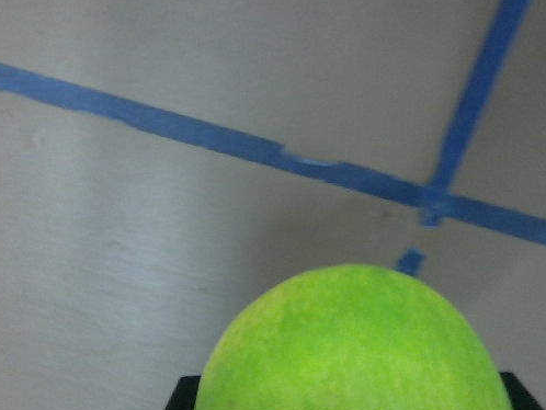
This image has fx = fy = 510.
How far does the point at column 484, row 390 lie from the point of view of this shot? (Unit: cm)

Measured from the camera, the point at column 484, row 390 is 13 cm away.

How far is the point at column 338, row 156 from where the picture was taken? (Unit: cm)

In this image, the depth of the point at column 338, row 156 is roughly 20 cm.

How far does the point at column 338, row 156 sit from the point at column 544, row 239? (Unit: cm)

The 3D distance between the point at column 544, row 239 and the point at column 338, row 156 comes to 9 cm.

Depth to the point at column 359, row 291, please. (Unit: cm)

Along the camera's viewing axis, the point at column 359, row 291 is 15 cm out.

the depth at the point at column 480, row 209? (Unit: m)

Along the camera's viewing axis, the point at column 480, row 209 is 0.20 m out.

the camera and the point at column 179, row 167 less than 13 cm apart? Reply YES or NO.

NO

